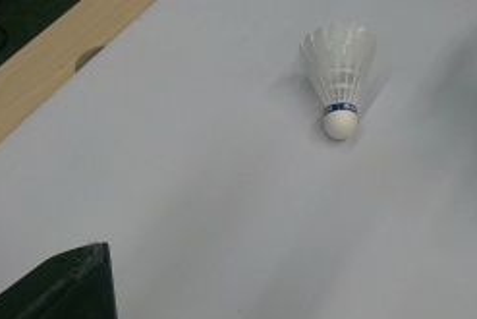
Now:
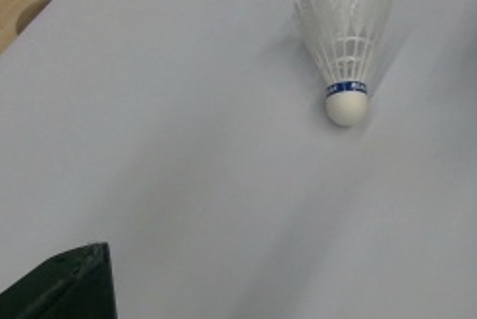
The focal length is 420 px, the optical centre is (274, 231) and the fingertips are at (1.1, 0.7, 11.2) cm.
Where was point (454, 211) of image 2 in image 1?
[433, 211]
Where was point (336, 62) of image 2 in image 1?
[332, 89]
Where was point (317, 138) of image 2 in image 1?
[317, 150]
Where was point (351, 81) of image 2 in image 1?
[343, 102]
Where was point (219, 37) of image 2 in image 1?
[238, 73]
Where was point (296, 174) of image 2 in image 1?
[298, 177]
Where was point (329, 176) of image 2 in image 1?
[326, 179]
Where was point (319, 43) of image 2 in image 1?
[318, 75]
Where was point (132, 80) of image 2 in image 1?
[165, 105]
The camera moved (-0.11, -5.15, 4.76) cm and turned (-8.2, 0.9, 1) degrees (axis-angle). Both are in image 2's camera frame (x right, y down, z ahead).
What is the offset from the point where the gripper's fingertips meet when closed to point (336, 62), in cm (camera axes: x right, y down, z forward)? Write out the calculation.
In image 1: (332, 89)
Lens distortion: small
Corrected for the turn = (332, 89) rotated by (8.2, -0.9, -1) degrees = (325, 17)
Shift in y = 17 - 62 = -45 px
Pixels from centre = 17 - 231 = -214 px
Depth = (focal length · move down - pixels from centre · move ahead) / shift = (420 · (-5.15) - (-214) · 4.76) / (-45) = (-2163 - (-1018.64)) / (-45) = -1144.36 / (-45) = 25.4 cm
Right of the camera = (x - centre x) · depth / focal length = (336 - 274) · 25.4 / 420 = 3.7 cm
Down from the camera = (y - centre y) · depth / focal length = (62 - 231) · 25.4 / 420 = -10.2 cm
Offset = (right, down, depth) - fingertips = (3.7, -10.2, 25.4) - (1.1, 0.7, 11.2) = (2.6, -10.9, 14.2) cm
Would the fingertips close on that exact spot? no
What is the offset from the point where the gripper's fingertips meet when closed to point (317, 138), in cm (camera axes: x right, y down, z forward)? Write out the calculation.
In image 1: (317, 150)
Lens distortion: small
Corrected for the turn = (317, 150) rotated by (8.2, -0.9, -1) degrees = (310, 85)
Shift in y = 85 - 138 = -53 px
Pixels from centre = 85 - 231 = -146 px
Depth = (focal length · move down - pixels from centre · move ahead) / shift = (420 · (-5.15) - (-146) · 4.76) / (-53) = (-2163 - (-694.96)) / (-53) = -1468.04 / (-53) = 27.7 cm
Right of the camera = (x - centre x) · depth / focal length = (317 - 274) · 27.7 / 420 = 2.8 cm
Down from the camera = (y - centre y) · depth / focal length = (138 - 231) · 27.7 / 420 = -6.1 cm
Offset = (right, down, depth) - fingertips = (2.8, -6.1, 27.7) - (1.1, 0.7, 11.2) = (1.7, -6.8, 16.5) cm
Would the fingertips close on that exact spot? no
